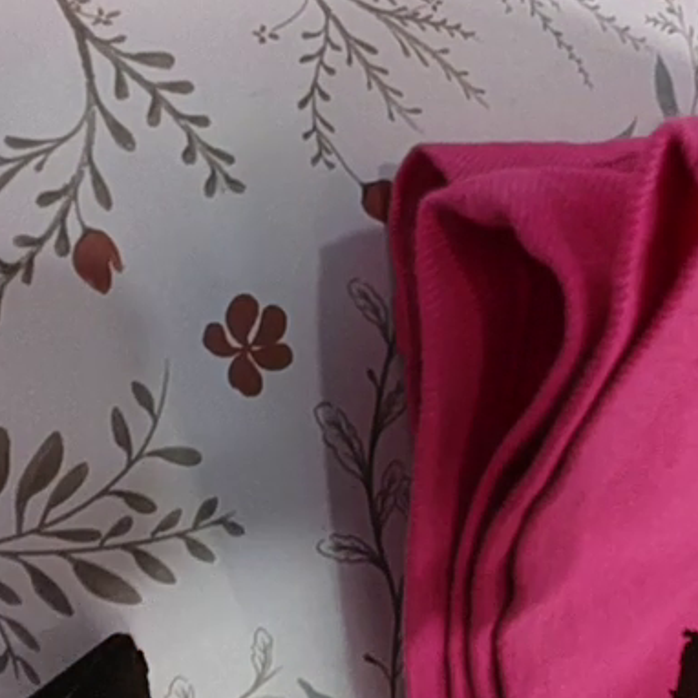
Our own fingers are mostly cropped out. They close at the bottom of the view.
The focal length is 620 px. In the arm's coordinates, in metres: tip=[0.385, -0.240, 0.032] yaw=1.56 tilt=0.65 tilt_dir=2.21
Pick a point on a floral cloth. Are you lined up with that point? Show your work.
Floral cloth: at (116, 373)
Going straight down, the gripper lands at: (331, 604)
Gap right in the picture ≈ -0.039 m
Gap up in the picture ≈ 0.050 m
Picture right, in the arm's axes = (cos(yaw), sin(yaw)) = (cos(1.56), sin(1.56)) = (0.011, 1.000)
Picture up, in the arm's axes = (-sin(yaw), cos(yaw)) = (-1.000, 0.011)
Move = gap right * picture right + gap up * picture up = -0.039 * (0.011, 1.000) + 0.050 * (-1.000, 0.011) = (-0.050, -0.038) m
New position = tip + move = (0.385, -0.240) + (-0.050, -0.038) = (0.335, -0.278) m
Length of the move = sqrt((-0.050)^2 + (-0.038)^2) = 0.063 m
Lined up (within 0.02 m)? 0.063 >= 0.02, so no
